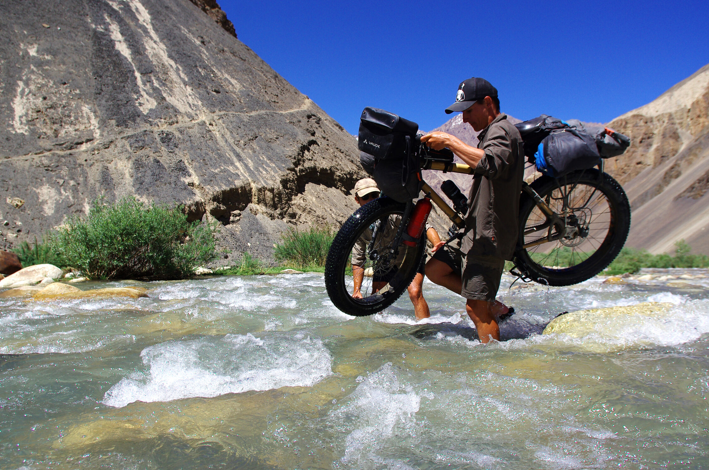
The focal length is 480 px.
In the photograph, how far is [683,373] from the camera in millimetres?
2347

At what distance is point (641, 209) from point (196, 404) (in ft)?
111

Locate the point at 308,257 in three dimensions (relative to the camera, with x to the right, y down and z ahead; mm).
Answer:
(-1174, 559, 12152)

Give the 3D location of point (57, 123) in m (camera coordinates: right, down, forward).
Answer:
(-9.42, -3.52, 15.09)

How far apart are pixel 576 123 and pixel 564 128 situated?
0.28 ft

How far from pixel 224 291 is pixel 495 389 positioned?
5326 millimetres

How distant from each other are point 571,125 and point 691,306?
63.6 inches

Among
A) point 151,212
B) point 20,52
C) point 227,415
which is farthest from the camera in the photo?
point 20,52

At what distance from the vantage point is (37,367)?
8.85ft

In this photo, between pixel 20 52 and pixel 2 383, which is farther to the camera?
pixel 20 52

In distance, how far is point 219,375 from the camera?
2504 millimetres

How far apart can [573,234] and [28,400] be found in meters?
3.47

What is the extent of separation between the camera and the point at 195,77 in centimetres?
1884

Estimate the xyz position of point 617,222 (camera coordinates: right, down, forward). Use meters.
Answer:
(1.94, -0.09, 3.62)

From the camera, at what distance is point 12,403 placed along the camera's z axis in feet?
6.92

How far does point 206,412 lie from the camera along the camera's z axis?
205cm

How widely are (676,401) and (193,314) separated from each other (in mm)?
3988

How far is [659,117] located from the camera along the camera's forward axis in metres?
37.7

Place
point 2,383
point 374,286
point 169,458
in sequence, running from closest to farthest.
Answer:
point 169,458, point 2,383, point 374,286

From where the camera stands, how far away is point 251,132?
1799cm

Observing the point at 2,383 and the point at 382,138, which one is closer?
the point at 2,383

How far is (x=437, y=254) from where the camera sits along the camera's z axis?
355 centimetres

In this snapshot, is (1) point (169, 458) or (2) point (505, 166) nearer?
(1) point (169, 458)
